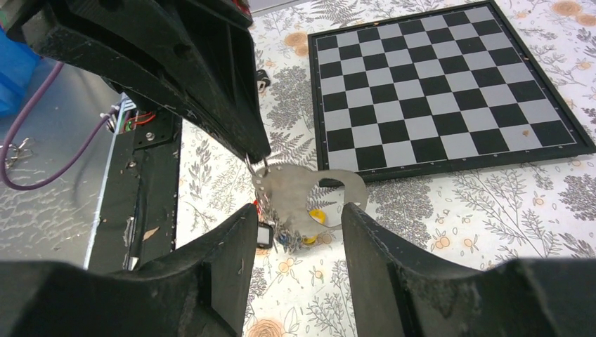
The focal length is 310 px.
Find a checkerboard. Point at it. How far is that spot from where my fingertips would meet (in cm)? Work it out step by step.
Where the fingertips would meet: at (299, 209), depth ≈ 14.9 cm
Checkerboard: at (437, 102), depth ≈ 41.4 cm
Forward = object depth − fingertip depth = 41.4 − 14.9 = 26.5 cm
Right of the fingertips ≈ 18.8 cm
Down from the fingertips ≈ -11.4 cm
Distance = √(forward² + right² + down²) = √(26.5² + 18.8² + (-11.4)²) = 34.4 cm
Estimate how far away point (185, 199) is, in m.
0.43
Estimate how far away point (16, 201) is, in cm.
49.7
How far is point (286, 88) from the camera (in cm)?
51.6
